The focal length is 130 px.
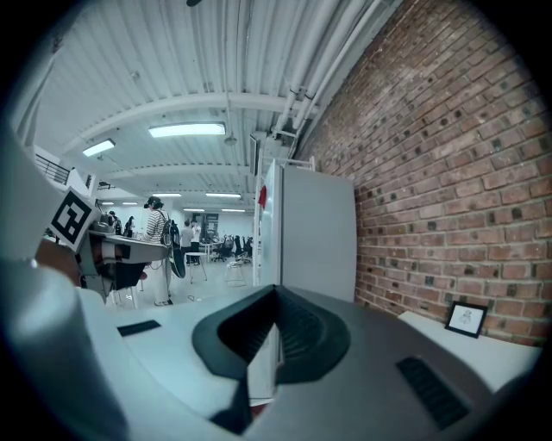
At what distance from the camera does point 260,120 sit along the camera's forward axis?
1768 millimetres

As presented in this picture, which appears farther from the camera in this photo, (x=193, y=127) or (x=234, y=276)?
(x=234, y=276)

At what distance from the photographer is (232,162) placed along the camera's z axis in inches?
117.09

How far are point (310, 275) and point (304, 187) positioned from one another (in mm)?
470

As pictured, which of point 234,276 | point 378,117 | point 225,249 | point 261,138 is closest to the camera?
point 378,117

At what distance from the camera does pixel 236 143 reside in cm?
230.5

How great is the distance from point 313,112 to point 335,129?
639 mm

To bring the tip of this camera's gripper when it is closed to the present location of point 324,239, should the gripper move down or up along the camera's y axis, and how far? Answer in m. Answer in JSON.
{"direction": "down", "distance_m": 0.053}

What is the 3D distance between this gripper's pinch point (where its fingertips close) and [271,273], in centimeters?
52.2

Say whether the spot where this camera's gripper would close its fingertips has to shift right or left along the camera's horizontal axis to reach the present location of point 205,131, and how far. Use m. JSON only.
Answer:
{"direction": "left", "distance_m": 1.004}

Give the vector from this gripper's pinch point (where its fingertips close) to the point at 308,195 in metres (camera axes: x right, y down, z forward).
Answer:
(0.169, -0.187, 0.577)

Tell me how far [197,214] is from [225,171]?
174.2cm

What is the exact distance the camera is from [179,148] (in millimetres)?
2216

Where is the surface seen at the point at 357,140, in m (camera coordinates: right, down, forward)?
(0.590, -0.591, 0.792)

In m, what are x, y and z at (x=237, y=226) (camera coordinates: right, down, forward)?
(-1.316, 0.208, 4.049)

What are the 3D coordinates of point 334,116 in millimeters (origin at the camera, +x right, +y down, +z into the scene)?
(566, -1049, 1051)

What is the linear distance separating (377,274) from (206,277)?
3.53 m

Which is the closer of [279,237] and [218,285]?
[279,237]

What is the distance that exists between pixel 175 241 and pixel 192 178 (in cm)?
271.0

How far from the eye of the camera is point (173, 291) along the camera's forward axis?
183.6 centimetres

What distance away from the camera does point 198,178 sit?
3471 millimetres

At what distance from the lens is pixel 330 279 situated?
0.66 m

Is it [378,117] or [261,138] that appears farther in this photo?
[261,138]

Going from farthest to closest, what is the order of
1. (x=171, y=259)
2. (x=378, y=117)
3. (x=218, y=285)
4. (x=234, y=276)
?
1. (x=234, y=276)
2. (x=218, y=285)
3. (x=171, y=259)
4. (x=378, y=117)

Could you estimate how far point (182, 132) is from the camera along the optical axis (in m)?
1.38

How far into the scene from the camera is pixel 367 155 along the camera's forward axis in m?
0.72

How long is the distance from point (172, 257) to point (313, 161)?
7.253 ft
